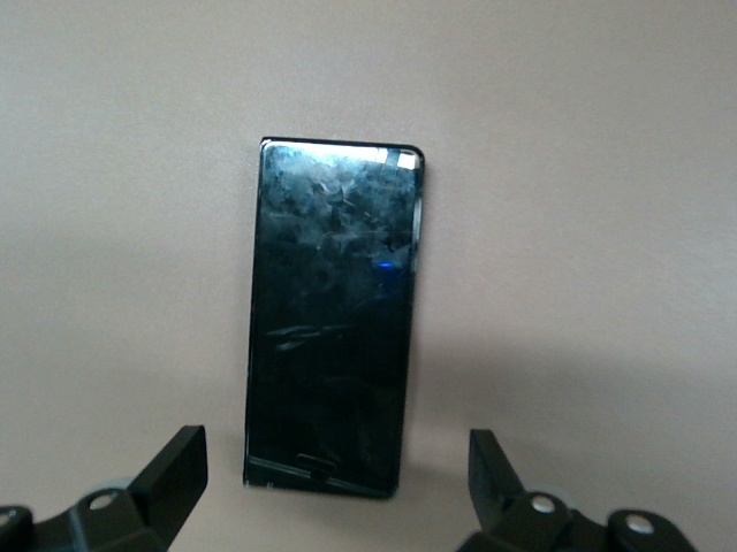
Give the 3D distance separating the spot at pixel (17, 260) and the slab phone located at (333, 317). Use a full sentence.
Measured in 3D, the distance from the spot at pixel (17, 260) to the slab phone located at (333, 317) is 16.5 centimeters.
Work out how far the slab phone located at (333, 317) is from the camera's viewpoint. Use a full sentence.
From the viewpoint of this photo, the slab phone located at (333, 317) is 19.2 centimeters away.
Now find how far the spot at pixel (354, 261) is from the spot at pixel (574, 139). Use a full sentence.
From the spot at pixel (574, 139) to the spot at pixel (354, 261) it is 11.2 centimeters.
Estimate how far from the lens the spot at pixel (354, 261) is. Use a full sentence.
The range from the camera to the spot at pixel (354, 261) is 19.0 centimeters.
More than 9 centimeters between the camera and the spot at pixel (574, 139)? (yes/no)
Yes
